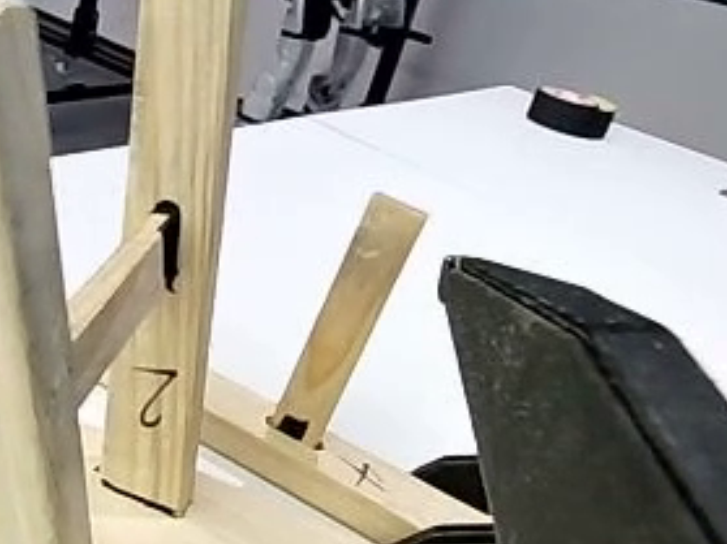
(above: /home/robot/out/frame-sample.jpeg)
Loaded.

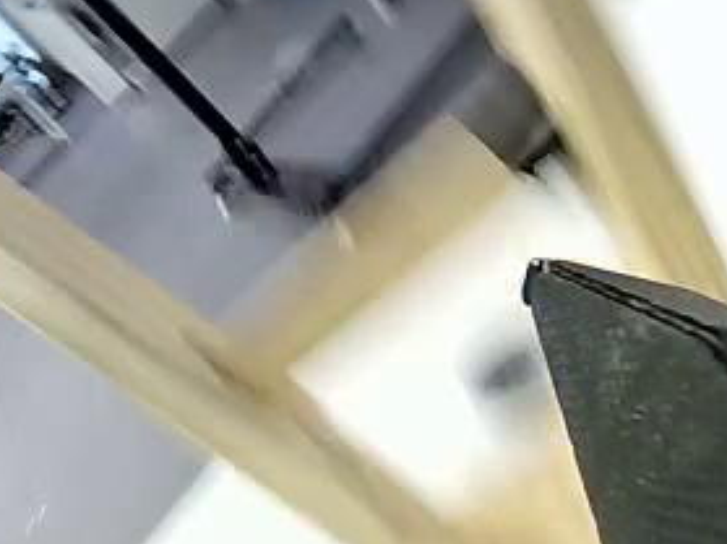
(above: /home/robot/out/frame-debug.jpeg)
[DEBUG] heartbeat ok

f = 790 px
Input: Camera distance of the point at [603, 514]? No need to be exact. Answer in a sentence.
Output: Seen from the camera, the point at [603, 514] lies at a depth of 97 mm.
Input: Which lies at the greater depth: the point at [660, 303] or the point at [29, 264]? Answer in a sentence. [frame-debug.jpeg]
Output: Out of the point at [660, 303] and the point at [29, 264], the one further from the camera is the point at [29, 264].
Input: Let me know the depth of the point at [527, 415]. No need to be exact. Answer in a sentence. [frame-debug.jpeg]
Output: The point at [527, 415] appears at a camera distance of 342 mm.
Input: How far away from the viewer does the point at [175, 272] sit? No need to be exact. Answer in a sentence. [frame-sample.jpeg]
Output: The estimated depth of the point at [175, 272] from the camera is 246 mm.
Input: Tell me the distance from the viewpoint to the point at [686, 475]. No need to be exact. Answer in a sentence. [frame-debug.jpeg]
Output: The distance between the lens and the point at [686, 475] is 80 mm.
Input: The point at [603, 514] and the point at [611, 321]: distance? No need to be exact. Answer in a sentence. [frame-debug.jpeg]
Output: The distance of the point at [603, 514] from the point at [611, 321] is about 22 mm.
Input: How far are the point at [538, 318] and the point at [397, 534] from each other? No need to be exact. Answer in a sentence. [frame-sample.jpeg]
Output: In the real scene, the point at [538, 318] and the point at [397, 534] are separated by 284 mm, point to point.
